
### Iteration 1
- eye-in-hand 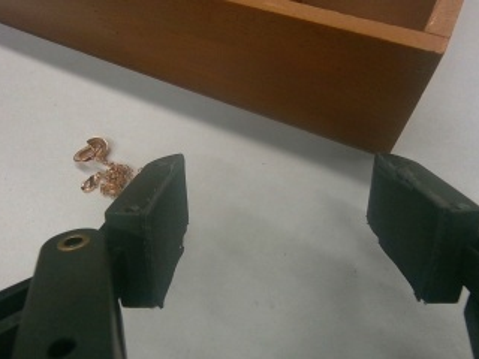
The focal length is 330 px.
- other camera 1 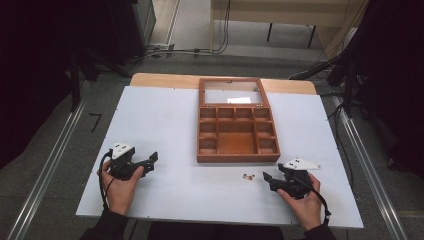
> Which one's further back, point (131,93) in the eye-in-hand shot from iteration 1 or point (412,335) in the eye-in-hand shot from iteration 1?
point (131,93) in the eye-in-hand shot from iteration 1

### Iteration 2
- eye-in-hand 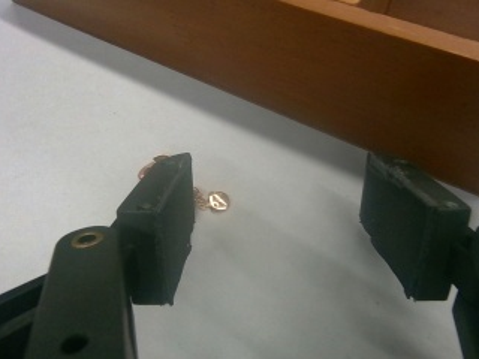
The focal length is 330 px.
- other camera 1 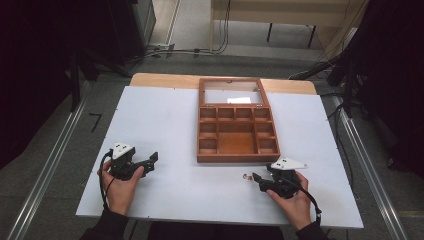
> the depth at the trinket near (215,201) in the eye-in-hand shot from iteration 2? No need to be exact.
5in
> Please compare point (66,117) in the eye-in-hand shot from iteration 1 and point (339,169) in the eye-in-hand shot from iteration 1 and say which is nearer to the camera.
point (339,169) in the eye-in-hand shot from iteration 1

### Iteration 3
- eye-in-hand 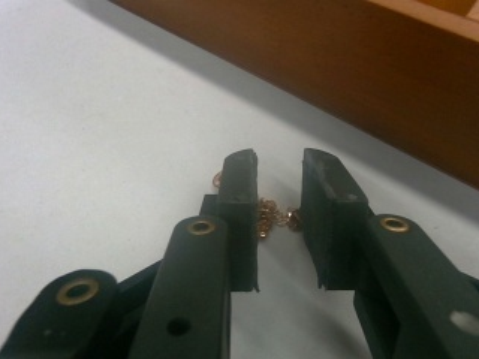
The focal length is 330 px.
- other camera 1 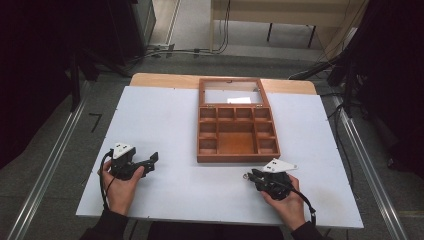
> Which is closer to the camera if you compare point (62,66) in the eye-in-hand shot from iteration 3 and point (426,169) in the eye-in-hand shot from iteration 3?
point (426,169) in the eye-in-hand shot from iteration 3
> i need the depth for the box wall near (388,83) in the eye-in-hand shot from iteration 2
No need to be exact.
4in
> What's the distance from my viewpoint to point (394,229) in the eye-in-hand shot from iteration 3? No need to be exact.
3in
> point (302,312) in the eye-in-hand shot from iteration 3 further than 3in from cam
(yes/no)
yes
